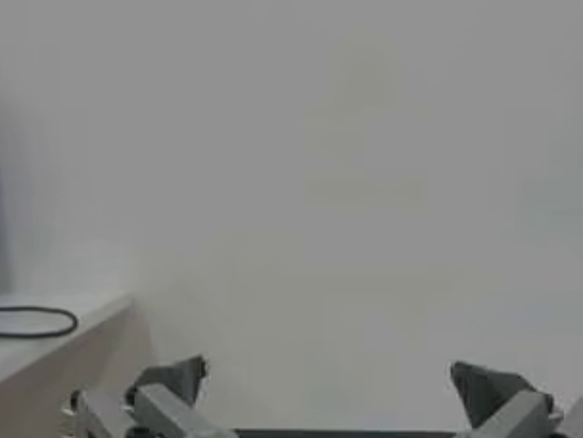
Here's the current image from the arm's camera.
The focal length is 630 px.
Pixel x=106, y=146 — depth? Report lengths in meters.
0.722 m

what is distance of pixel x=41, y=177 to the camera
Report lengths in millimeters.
741 mm

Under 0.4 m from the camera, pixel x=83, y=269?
No

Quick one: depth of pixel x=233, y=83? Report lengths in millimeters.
687 mm

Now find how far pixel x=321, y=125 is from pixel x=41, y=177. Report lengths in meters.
0.335 m

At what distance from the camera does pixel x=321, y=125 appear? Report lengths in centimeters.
66.9 cm

